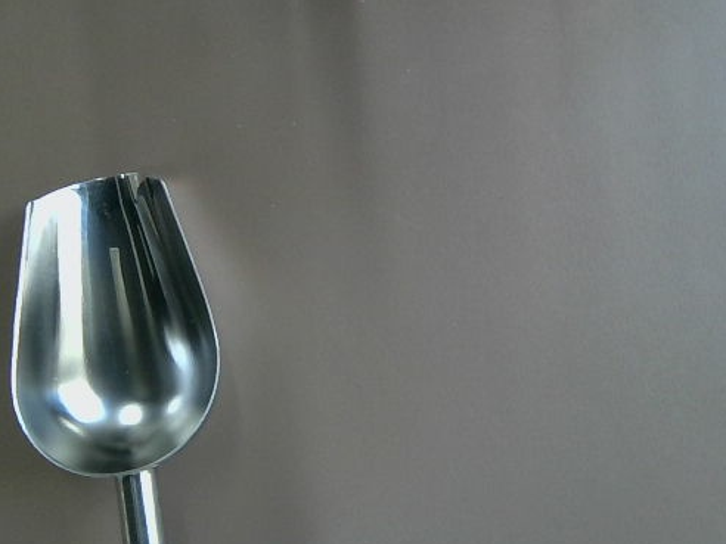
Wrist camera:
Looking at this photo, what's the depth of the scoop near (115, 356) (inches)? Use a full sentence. The camera is separated from the scoop near (115, 356) by 12.3in.
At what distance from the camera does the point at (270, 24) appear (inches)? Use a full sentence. The distance between the lens and the point at (270, 24) is 13.6in.
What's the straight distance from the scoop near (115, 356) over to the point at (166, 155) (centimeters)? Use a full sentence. Measured point to point, the scoop near (115, 356) and the point at (166, 155) are 10.5cm apart.
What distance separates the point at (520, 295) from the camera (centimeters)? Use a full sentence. In this image, the depth of the point at (520, 295) is roughly 34.3cm.
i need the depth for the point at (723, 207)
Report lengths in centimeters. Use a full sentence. The distance between the lens and the point at (723, 207) is 34.4cm.
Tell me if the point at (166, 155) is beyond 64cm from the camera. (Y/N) N
